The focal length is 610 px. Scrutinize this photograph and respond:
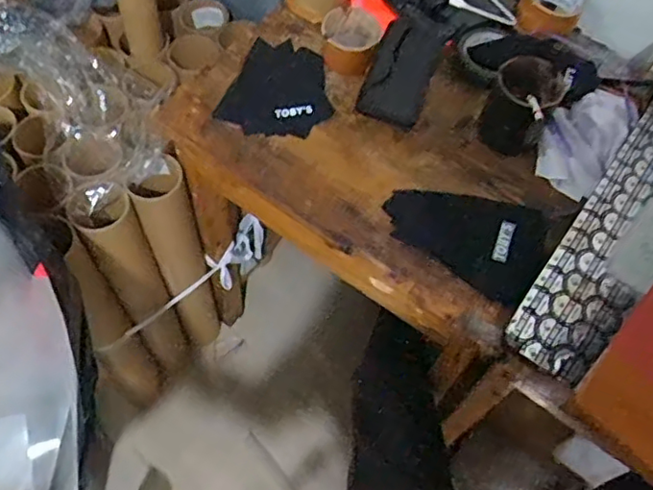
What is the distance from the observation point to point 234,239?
1138 millimetres

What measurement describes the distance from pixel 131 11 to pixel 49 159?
0.850 ft

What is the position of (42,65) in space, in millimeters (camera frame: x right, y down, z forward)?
(-382, -241, 817)

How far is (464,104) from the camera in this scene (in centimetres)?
78.0

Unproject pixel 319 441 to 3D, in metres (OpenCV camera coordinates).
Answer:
(-0.016, 0.425, 1.313)

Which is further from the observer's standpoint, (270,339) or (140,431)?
(270,339)

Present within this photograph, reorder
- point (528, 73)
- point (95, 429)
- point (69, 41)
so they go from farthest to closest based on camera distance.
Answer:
point (95, 429) > point (69, 41) > point (528, 73)

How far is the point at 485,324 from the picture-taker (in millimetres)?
649

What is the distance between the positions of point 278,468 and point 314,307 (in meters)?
0.45

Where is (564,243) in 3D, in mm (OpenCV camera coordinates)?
(269, -2, 687)

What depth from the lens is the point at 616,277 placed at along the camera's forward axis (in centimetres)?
67.0

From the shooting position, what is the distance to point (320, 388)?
136.1 cm

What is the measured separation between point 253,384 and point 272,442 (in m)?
0.13

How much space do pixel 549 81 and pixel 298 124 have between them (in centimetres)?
32.5

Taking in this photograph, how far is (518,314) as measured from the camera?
2.090 ft

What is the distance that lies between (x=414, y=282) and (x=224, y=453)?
2.431 ft

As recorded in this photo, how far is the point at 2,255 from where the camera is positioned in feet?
2.29

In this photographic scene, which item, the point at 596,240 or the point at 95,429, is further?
the point at 95,429

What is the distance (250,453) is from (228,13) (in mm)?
856

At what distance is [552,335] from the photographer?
2.063ft

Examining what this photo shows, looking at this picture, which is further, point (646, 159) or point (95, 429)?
point (95, 429)

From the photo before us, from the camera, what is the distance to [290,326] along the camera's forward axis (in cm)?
158.5

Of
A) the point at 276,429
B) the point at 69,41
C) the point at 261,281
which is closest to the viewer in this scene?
the point at 69,41
